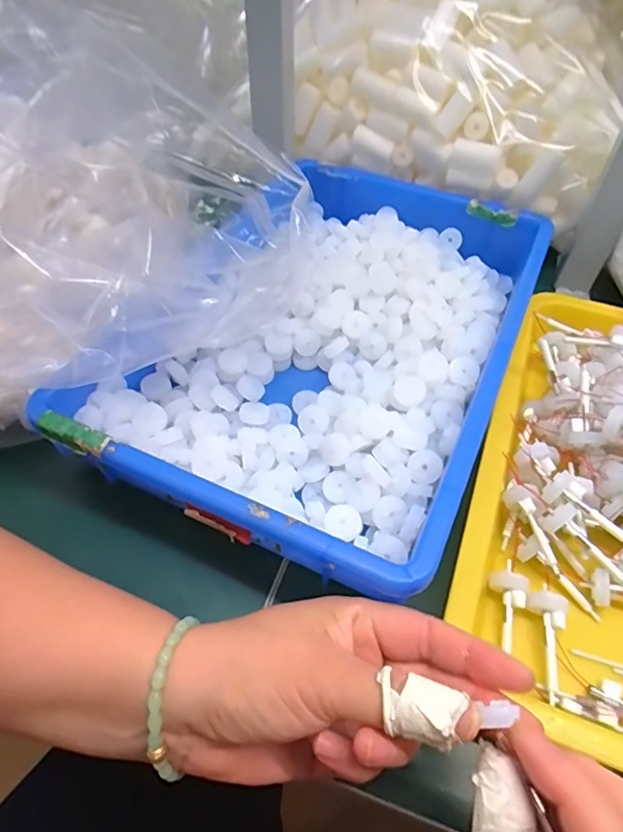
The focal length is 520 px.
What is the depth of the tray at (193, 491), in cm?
38.1
